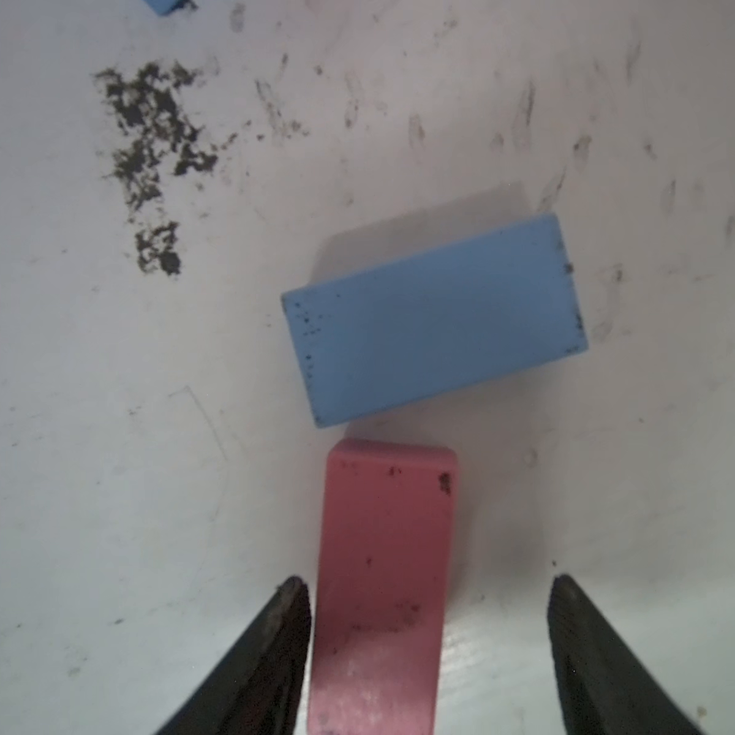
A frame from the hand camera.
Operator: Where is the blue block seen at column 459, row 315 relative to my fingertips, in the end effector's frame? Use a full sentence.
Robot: The gripper should go 0.2 inches right, 2.3 inches up and 0.8 inches forward.
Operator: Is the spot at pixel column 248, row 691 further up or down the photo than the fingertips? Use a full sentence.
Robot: In the photo, the spot at pixel column 248, row 691 appears further down.
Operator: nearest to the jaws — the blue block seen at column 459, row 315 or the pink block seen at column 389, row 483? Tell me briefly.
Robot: The pink block is the closer one.
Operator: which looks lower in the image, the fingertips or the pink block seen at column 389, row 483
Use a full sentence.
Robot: The fingertips are lower in the image.
